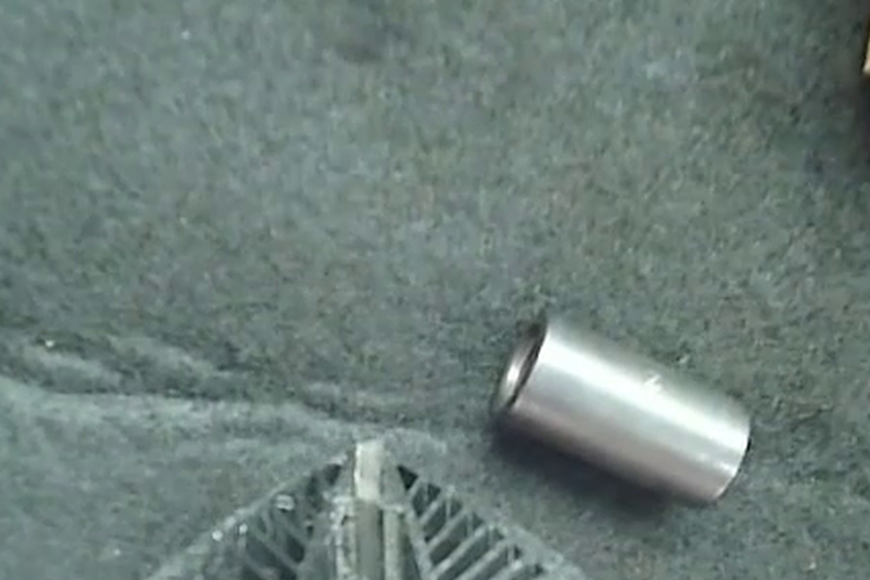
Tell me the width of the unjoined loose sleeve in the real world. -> My estimate is 17 mm.
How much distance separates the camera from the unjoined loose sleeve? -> 127 mm.
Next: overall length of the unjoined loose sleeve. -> Approximately 35 mm.
